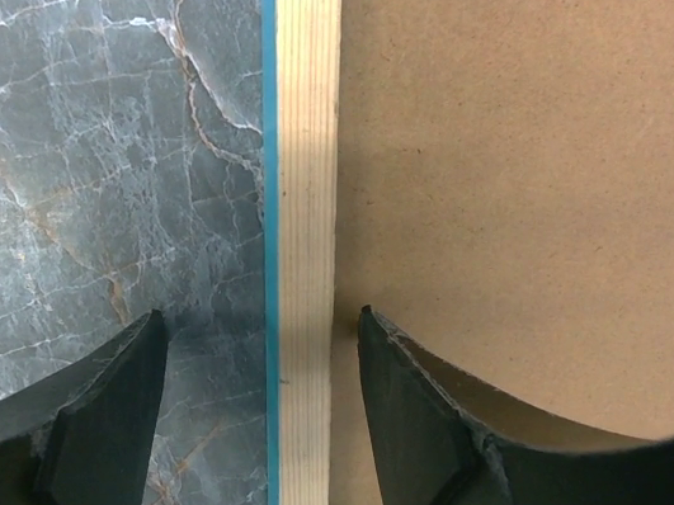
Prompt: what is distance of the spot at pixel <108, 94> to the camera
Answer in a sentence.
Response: Seen from the camera, the spot at pixel <108, 94> lies at a depth of 12.8 cm.

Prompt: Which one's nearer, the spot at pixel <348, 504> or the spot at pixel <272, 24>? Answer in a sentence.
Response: Depth-wise, of the spot at pixel <348, 504> and the spot at pixel <272, 24>, the nearer is the spot at pixel <272, 24>.

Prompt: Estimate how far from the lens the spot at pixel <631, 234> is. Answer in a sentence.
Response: From the look of it, the spot at pixel <631, 234> is 17.0 cm from the camera.

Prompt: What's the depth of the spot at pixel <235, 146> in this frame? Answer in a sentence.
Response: The spot at pixel <235, 146> sits 14.0 cm from the camera.

